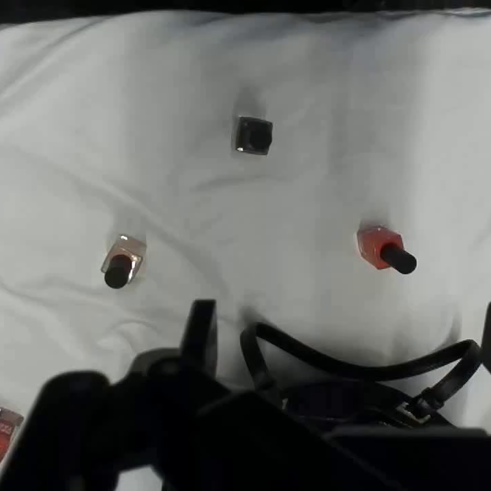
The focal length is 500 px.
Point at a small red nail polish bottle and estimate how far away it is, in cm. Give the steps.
Location: (380, 243)
Endpoints: (383, 269), (390, 229)
Size in the image = sqrt((390 - 383)**2 + (269 - 229)**2) = 41 px
Real size ~ 3.6 cm
Distance = focal length * real size / size in the image = 500 * 3.6 / 41 = 43.9 cm
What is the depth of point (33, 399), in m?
0.468
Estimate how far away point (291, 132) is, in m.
0.440
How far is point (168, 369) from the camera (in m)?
0.113
